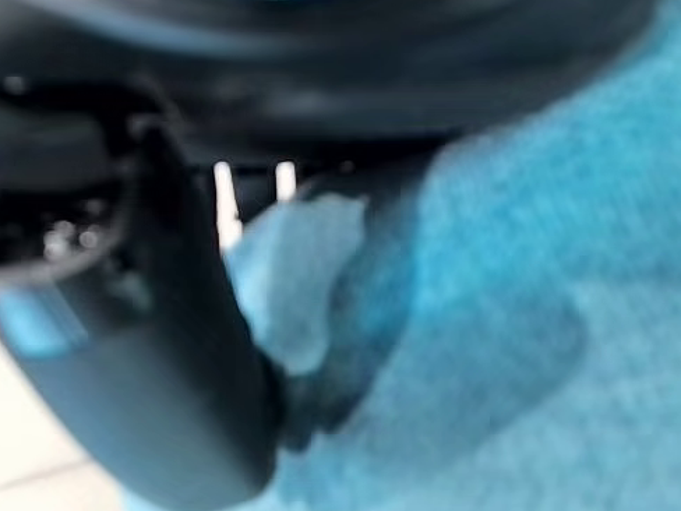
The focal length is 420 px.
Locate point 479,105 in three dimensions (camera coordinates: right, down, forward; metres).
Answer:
(0.020, -0.022, 0.064)

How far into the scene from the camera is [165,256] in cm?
6.0

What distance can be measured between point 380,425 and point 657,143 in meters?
0.070

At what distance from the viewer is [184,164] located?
0.210ft

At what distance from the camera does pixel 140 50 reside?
0.152ft

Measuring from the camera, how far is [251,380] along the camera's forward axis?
0.084m

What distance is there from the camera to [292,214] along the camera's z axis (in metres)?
0.100

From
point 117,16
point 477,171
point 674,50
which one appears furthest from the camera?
point 477,171

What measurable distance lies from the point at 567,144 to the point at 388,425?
0.207 ft

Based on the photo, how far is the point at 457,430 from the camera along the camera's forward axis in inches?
3.23

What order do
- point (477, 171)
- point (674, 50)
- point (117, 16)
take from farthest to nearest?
point (477, 171) → point (674, 50) → point (117, 16)

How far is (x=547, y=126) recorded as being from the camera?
79 mm

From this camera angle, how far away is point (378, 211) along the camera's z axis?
0.292 ft

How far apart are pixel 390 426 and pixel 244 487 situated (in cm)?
3.4

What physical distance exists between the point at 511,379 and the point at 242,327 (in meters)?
0.050

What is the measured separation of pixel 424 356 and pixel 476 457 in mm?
19

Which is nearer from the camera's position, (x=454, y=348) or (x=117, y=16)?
(x=117, y=16)

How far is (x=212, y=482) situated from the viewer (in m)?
0.085

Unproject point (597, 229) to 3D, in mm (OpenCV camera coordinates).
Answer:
(42, -4, 73)

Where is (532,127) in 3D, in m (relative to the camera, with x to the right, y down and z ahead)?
(0.035, -0.024, 0.080)

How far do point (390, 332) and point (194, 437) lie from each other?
0.043 metres

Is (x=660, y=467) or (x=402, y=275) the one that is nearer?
(x=660, y=467)
